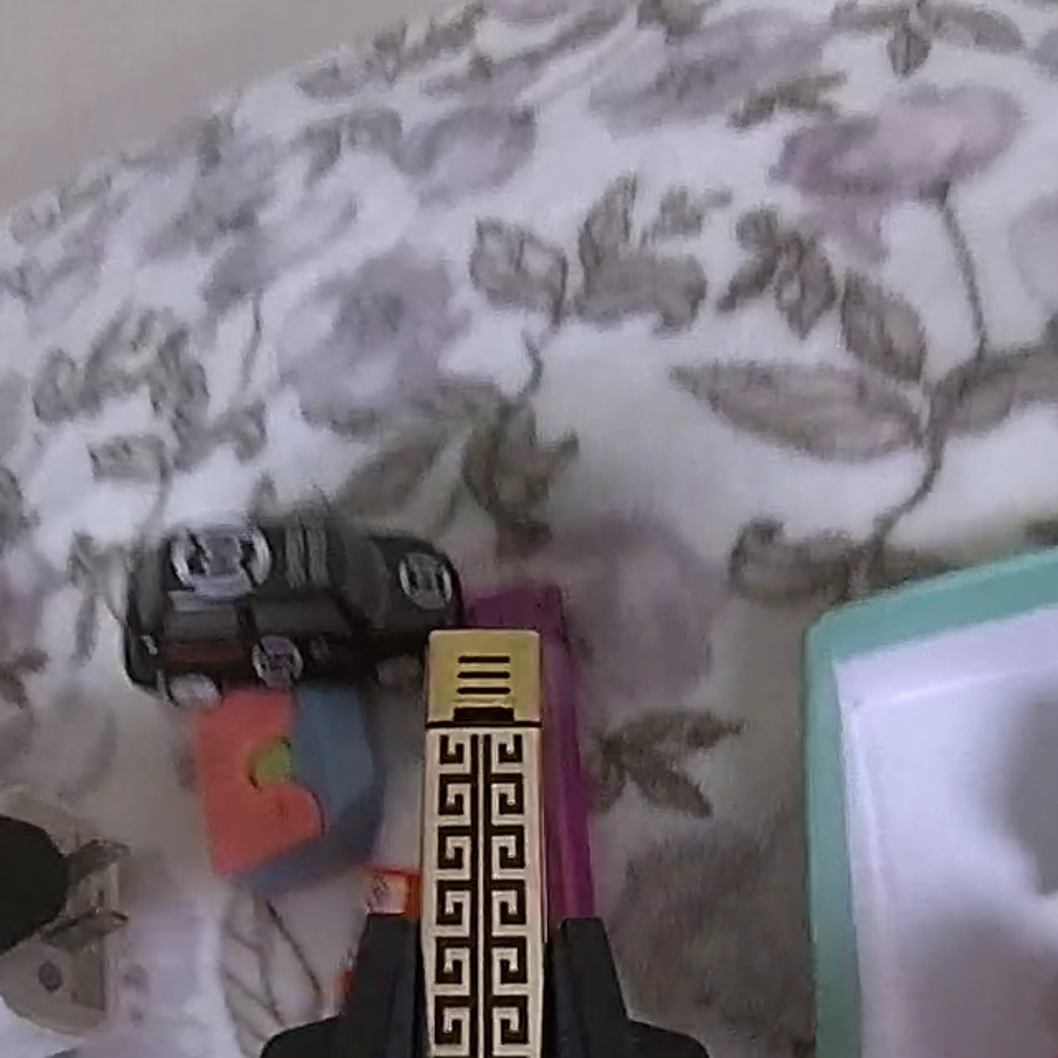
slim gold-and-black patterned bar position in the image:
486,938
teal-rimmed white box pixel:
834,838
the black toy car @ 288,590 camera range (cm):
20
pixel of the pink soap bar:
Pink soap bar not found
